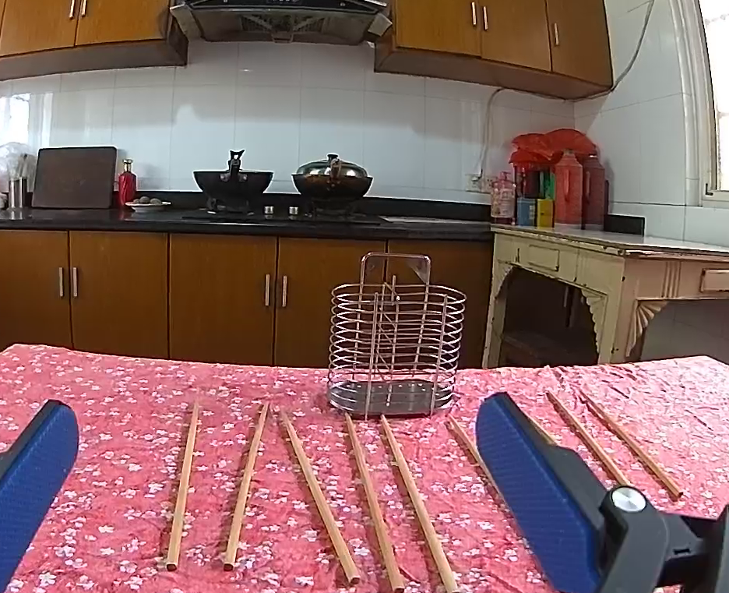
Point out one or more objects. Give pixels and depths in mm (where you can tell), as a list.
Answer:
- wire utensil holder [395,351]
- dark kitchen counter [155,217]: 1594 mm

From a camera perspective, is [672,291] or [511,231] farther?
[511,231]

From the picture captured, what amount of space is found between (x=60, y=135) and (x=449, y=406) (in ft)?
7.274

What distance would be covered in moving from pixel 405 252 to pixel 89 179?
1.440m

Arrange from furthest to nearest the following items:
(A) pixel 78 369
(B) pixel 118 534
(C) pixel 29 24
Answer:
(C) pixel 29 24, (A) pixel 78 369, (B) pixel 118 534

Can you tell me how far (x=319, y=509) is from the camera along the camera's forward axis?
1.112 ft

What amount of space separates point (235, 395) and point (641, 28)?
224.2 centimetres

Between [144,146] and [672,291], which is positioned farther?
[144,146]

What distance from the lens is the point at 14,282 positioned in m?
1.448

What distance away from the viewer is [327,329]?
1.704 meters

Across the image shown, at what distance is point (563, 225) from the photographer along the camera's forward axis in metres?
2.029

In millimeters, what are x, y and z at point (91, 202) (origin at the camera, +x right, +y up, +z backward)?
(-1215, 414, -1880)

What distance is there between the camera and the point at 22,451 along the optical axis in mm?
78

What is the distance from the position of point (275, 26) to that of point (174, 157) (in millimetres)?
750

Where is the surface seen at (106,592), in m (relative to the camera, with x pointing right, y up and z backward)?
(-0.141, -0.180, -0.214)

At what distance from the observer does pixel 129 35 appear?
1.527 m

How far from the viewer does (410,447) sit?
453 mm

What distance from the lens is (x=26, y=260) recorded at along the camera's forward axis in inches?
56.79
